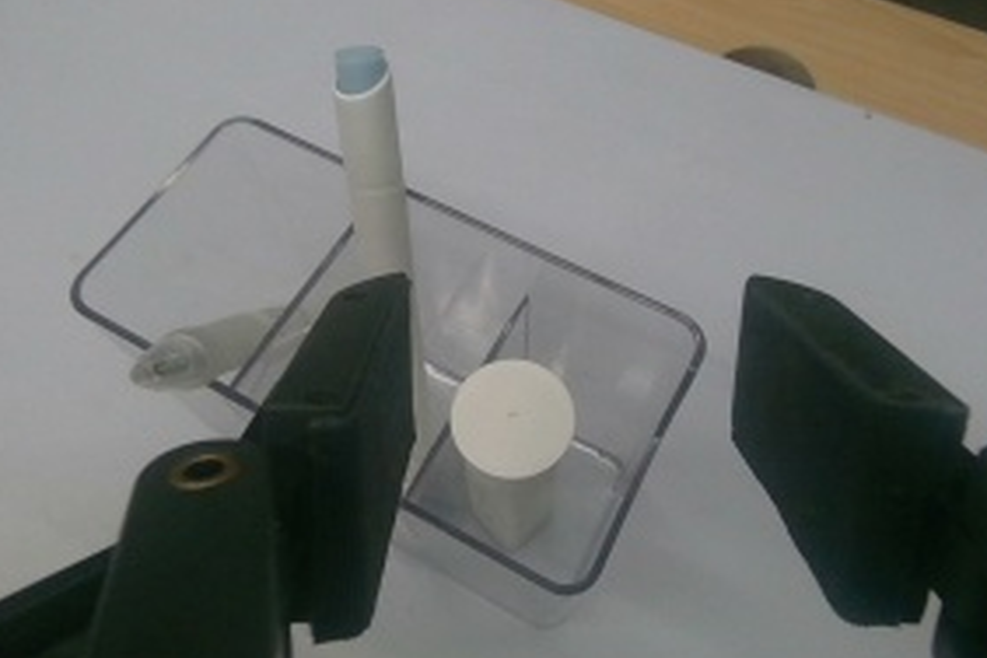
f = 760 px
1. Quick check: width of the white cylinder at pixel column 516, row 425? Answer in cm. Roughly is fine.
2 cm
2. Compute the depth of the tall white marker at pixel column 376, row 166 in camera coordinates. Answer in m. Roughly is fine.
0.16 m
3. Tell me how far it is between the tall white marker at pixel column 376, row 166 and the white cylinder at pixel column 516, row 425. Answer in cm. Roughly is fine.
6 cm
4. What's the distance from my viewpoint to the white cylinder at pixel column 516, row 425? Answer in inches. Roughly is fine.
6 in
